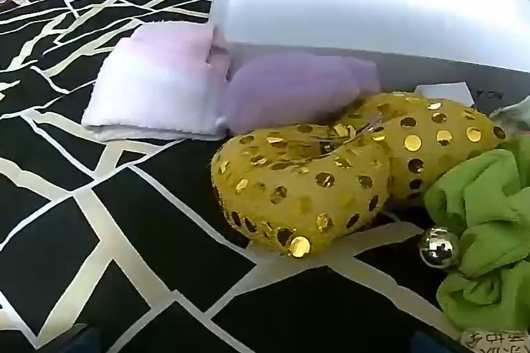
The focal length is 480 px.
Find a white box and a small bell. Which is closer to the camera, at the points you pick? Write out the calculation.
White box: pixel (389, 12), depth ≈ 36.3 cm
Small bell: pixel (438, 250), depth ≈ 15.1 cm
Comparison: 15.1 < 36.3
Closer to the camera: small bell
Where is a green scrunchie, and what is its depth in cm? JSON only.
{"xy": [516, 236], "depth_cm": 13.8}
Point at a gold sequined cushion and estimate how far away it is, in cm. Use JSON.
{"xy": [325, 178], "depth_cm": 15.0}
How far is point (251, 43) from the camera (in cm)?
23.2
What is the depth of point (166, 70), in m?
0.203
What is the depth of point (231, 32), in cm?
32.3
